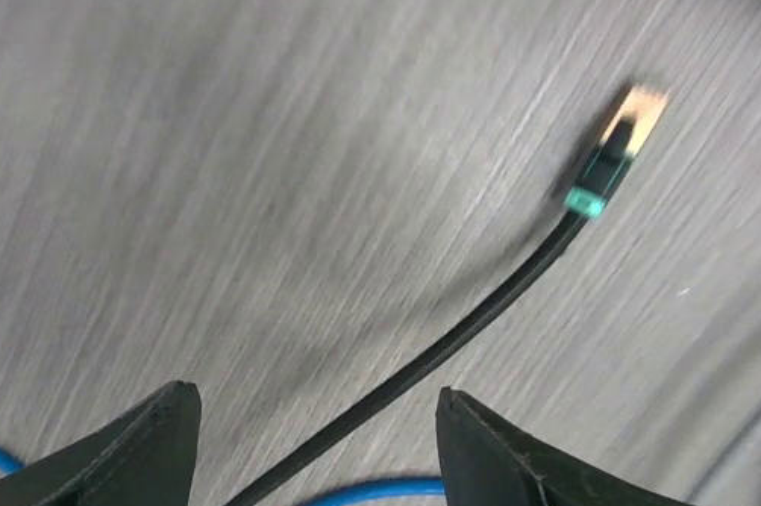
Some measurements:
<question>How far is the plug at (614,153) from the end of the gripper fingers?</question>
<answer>12.2 cm.</answer>
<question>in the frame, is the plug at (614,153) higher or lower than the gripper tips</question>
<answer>Higher.</answer>
